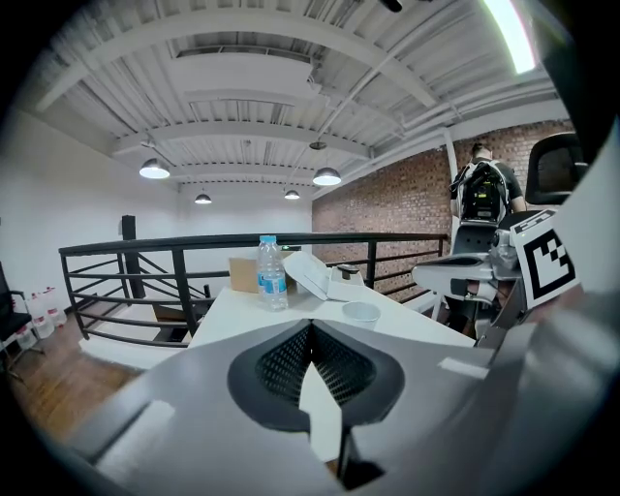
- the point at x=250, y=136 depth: 212.3 centimetres.
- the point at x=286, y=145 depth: 307.4 centimetres.
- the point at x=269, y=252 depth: 39.1 centimetres.
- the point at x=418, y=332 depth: 27.8 centimetres.
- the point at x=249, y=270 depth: 52.2 centimetres.
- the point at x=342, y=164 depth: 401.5 centimetres.
